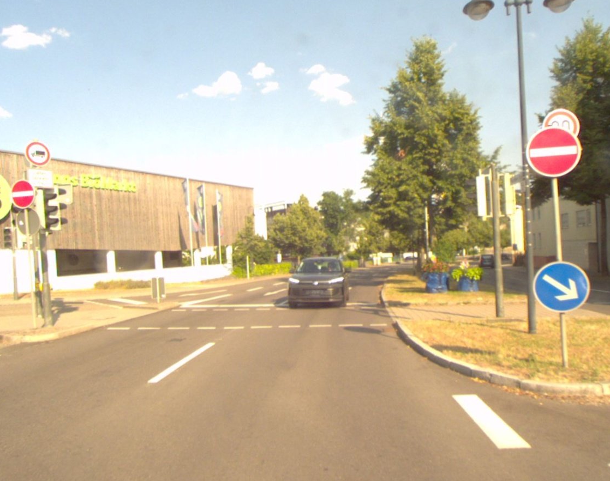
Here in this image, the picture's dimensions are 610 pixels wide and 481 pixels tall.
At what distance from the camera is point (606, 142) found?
27279mm

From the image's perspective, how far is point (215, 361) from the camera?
27.2 feet

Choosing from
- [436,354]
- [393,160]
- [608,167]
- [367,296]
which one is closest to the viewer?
[436,354]

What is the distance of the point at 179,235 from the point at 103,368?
33.7 meters

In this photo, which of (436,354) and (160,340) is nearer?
(436,354)

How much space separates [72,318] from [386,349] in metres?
10.7

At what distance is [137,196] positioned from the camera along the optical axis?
1470 inches

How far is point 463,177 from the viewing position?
2138 centimetres

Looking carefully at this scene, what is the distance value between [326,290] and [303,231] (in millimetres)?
40118

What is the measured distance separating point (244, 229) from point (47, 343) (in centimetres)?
3320

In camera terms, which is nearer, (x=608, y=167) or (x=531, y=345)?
(x=531, y=345)

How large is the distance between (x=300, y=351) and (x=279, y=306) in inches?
345

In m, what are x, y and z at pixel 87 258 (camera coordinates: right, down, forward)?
(-17.22, 1.48, 39.59)

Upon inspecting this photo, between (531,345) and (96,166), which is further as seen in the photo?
(96,166)

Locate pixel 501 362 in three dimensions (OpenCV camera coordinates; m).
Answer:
(2.54, 1.58, 6.27)

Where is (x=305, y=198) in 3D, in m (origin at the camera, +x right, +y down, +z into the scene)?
(0.16, -4.70, 56.25)

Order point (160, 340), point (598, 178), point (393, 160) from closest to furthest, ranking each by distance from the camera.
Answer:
point (160, 340) < point (393, 160) < point (598, 178)

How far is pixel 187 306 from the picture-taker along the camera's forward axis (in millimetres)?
18356

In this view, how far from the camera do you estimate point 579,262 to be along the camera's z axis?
3945 cm

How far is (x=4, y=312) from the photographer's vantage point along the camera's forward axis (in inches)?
721

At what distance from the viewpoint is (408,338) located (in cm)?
916

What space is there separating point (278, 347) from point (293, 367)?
6.06 feet

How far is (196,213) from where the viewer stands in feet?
141
